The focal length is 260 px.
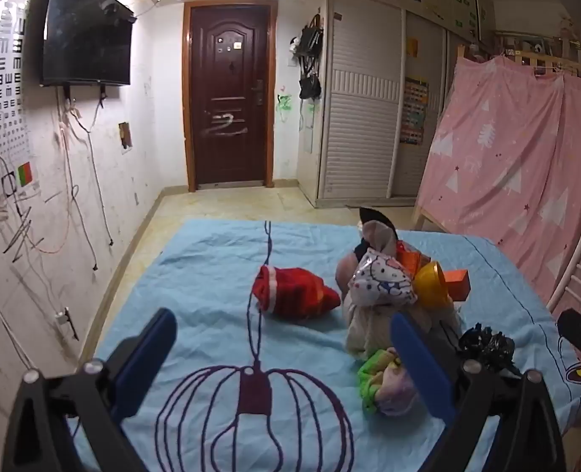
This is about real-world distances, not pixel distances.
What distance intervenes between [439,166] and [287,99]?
5.149 ft

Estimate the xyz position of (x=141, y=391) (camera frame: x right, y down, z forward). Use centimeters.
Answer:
(-5.2, 5.5, 6.9)

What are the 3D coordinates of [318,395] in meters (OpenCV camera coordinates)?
(0.023, 0.124, 0.175)

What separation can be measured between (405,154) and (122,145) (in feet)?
8.00

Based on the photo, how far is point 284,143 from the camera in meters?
2.58

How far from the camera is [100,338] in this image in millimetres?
917

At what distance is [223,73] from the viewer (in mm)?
2125

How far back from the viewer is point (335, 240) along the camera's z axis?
0.39 meters

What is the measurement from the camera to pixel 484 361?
0.513ft

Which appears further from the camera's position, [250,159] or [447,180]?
[250,159]

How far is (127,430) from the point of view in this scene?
123 millimetres

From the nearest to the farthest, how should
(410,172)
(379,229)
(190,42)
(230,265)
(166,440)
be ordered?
(166,440)
(379,229)
(230,265)
(190,42)
(410,172)

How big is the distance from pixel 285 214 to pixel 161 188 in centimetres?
135.0

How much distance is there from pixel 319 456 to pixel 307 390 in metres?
0.06

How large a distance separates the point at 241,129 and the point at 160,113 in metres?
0.85

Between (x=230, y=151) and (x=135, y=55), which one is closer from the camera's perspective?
(x=135, y=55)

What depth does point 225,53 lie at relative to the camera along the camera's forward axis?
2020mm

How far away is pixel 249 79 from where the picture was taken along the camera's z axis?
2212 mm

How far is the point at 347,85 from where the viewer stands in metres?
1.84

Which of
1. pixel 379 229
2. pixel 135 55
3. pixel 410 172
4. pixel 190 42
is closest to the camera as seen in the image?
pixel 379 229

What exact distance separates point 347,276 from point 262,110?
8.281 ft

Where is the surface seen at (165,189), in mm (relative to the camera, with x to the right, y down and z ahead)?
(-1321, -495, 2503)

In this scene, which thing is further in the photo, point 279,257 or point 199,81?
point 199,81
